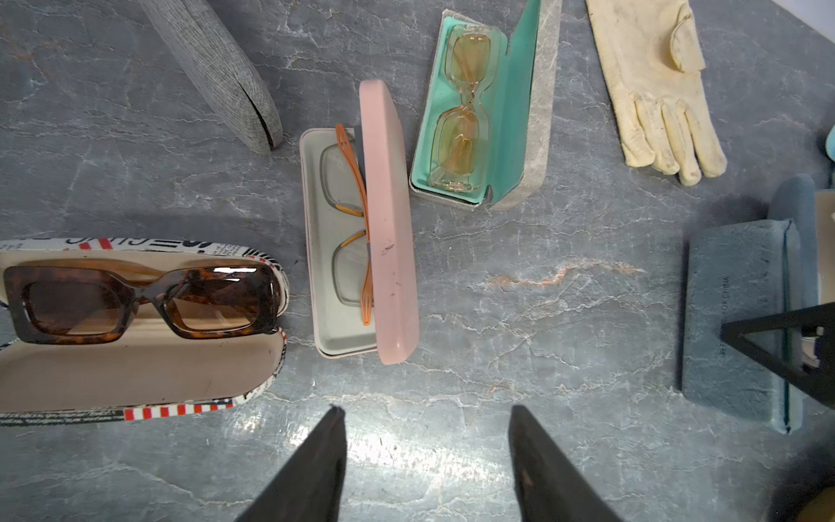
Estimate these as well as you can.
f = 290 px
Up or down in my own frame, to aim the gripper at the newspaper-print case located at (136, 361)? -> down
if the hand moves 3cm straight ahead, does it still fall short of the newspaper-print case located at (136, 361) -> yes
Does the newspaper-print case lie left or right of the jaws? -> left
